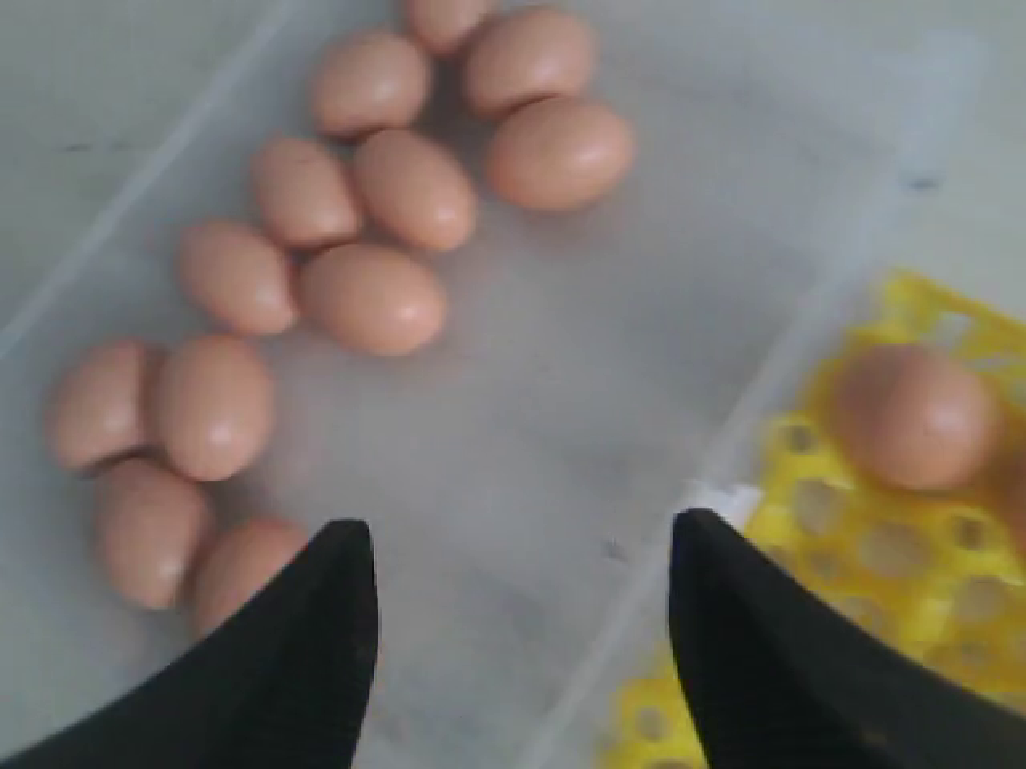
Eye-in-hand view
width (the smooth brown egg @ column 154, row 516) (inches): 1.6
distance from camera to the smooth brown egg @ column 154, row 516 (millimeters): 273
